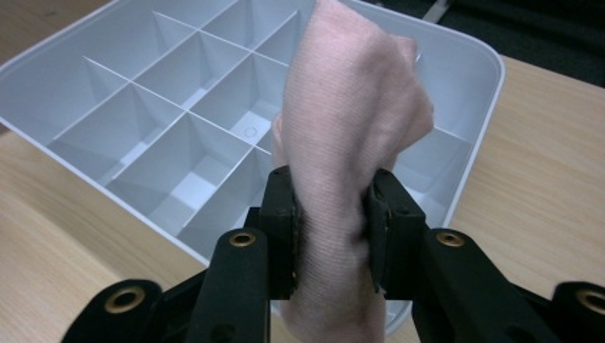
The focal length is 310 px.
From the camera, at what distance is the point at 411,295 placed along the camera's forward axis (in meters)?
0.076

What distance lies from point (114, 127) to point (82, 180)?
0.196 feet

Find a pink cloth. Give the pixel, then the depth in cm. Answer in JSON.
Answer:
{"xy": [350, 122], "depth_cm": 7.9}

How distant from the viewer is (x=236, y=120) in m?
0.288

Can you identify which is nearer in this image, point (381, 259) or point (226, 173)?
point (381, 259)

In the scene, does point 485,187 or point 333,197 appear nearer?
point 333,197

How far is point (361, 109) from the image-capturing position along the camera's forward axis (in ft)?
0.259

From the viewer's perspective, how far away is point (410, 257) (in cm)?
7.4

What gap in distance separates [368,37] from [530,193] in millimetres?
259

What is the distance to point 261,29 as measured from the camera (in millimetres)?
336

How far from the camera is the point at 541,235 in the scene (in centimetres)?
23.8

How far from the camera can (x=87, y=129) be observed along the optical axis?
0.230 meters

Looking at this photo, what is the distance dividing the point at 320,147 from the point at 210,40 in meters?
0.249

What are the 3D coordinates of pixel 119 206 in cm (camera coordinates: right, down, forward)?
(-14.9, 2.9, 25.1)

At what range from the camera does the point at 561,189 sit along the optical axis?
260 mm

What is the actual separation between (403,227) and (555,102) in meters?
0.350

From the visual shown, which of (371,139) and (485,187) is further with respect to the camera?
(485,187)

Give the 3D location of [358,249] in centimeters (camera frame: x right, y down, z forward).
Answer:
(1.5, 2.1, 8.4)
